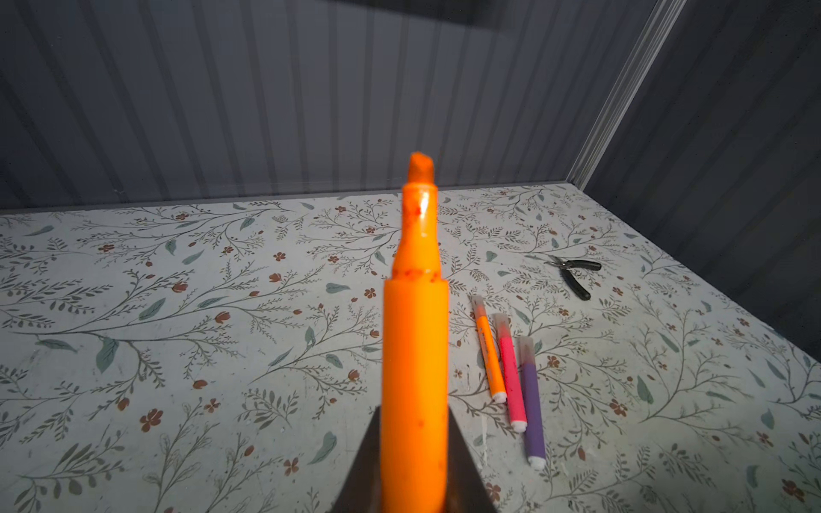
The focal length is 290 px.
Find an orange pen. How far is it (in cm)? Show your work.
Pixel: (414, 343)
Edges: (383, 332), (448, 333)
Size in pixels = sqrt((448 - 383)**2 + (333 - 332)**2) = 65 px
True size ~ 1.3 cm
Distance = focal length * true size / size in pixels = 290 * 1.3 / 65 = 5.8 cm
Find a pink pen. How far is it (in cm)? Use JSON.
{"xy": [500, 319], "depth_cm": 37.4}
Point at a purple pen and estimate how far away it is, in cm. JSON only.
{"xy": [534, 433], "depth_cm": 27.5}
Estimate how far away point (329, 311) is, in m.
0.356
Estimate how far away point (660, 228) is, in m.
0.640
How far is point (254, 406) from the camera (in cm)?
26.8
